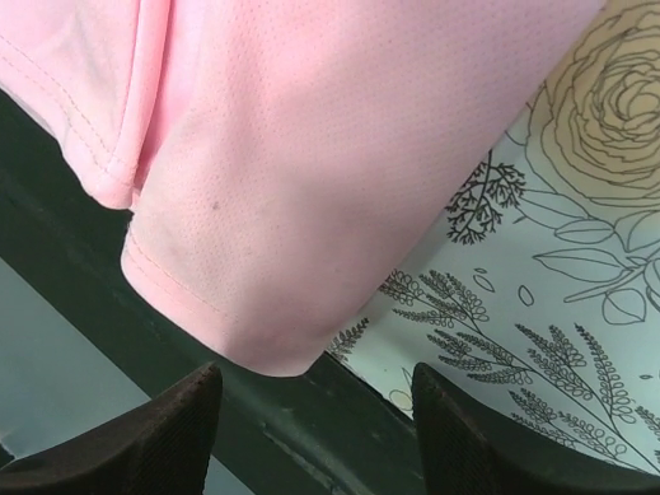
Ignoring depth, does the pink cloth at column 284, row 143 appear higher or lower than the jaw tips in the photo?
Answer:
higher
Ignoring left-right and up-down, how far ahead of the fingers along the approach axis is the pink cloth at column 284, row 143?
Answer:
2.5cm
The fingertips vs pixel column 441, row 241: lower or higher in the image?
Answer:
lower
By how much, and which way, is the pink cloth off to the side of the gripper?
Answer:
left by 0.7cm
